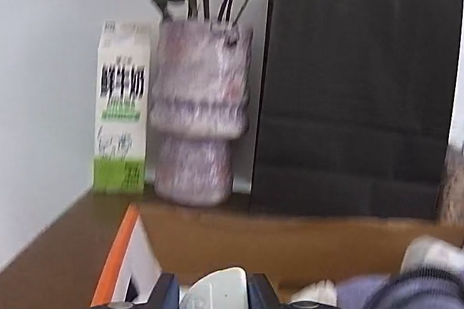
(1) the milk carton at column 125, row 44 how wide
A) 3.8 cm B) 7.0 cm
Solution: B)
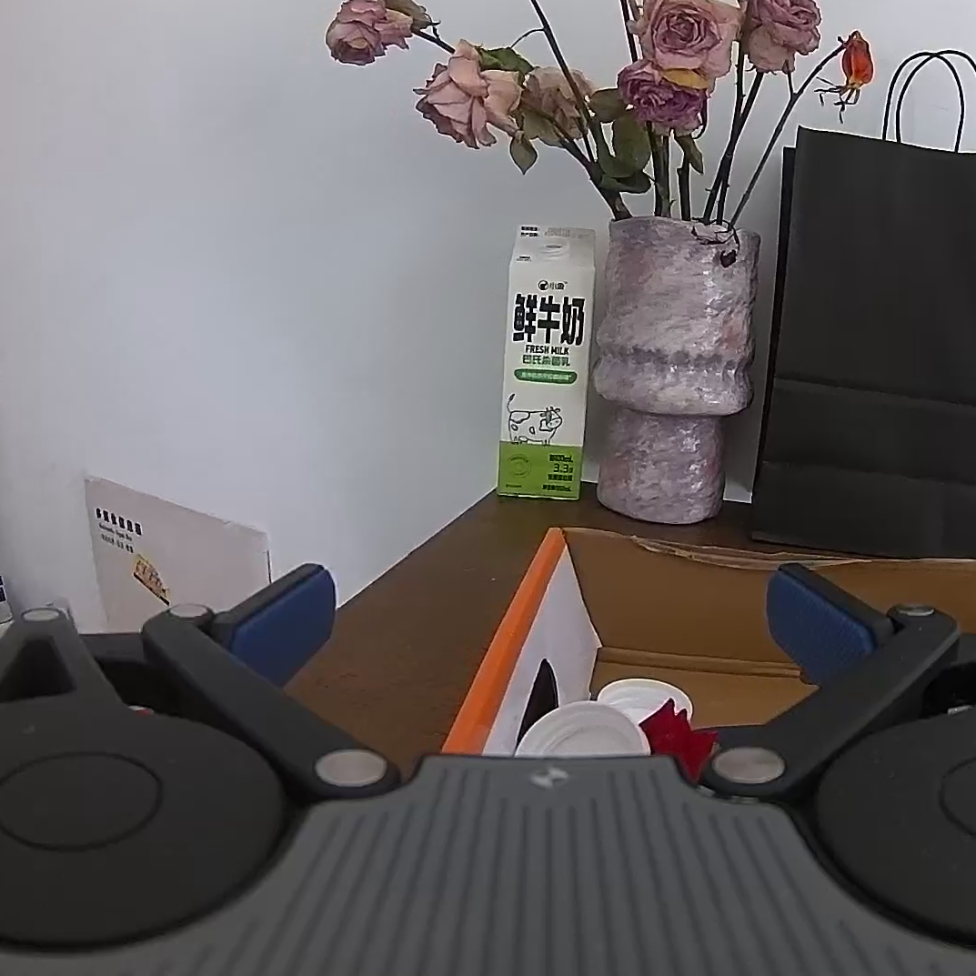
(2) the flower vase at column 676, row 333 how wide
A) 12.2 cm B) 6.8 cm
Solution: A)
